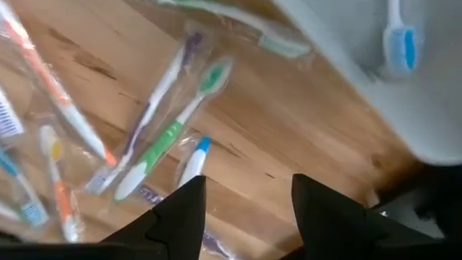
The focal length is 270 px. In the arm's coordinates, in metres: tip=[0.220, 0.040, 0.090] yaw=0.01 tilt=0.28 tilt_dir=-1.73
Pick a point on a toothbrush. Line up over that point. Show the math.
Toothbrush: pixel (218, 74)
Going straight down, the gripper lands at: (250, 78)
Error right in the picture ≈ -0.023 m
Error up in the picture ≈ 0.004 m
Picture right, in the arm's axes = (cos(yaw), sin(yaw)) = (cos(0.01), sin(0.01)) = (1.000, 0.010)
Picture up, in the arm's axes = (-sin(yaw), cos(yaw)) = (-0.010, 1.000)
Move = error right × picture right + error up × picture up = -0.023 × (1.000, 0.010) + 0.004 × (-0.010, 1.000) = (-0.023, 0.004) m
Goal = tip + move = (0.220, 0.040) + (-0.023, 0.004) = (0.197, 0.044) m
Distance to move = √((-0.023)² + 0.004²) = 0.023 m
Lined up before the move (within 0.02 m)? 0.023 ≥ 0.02, so no
